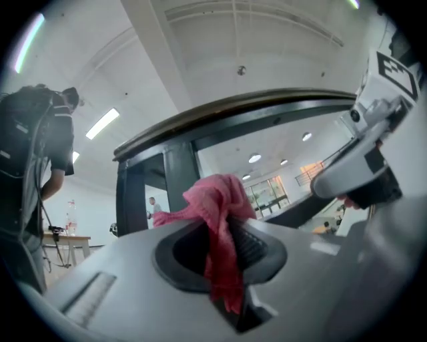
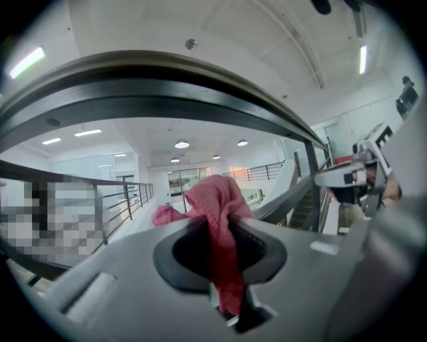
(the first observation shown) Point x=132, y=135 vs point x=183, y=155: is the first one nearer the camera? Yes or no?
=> no
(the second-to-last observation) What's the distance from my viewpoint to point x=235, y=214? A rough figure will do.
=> 106 mm
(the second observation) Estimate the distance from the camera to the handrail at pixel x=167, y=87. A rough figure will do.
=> 78 mm
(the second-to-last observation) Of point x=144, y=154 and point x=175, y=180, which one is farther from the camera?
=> point x=144, y=154
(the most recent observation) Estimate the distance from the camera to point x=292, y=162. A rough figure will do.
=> 3368 mm
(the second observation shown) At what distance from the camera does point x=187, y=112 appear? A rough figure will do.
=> 112 mm
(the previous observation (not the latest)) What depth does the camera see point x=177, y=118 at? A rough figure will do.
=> 167 mm
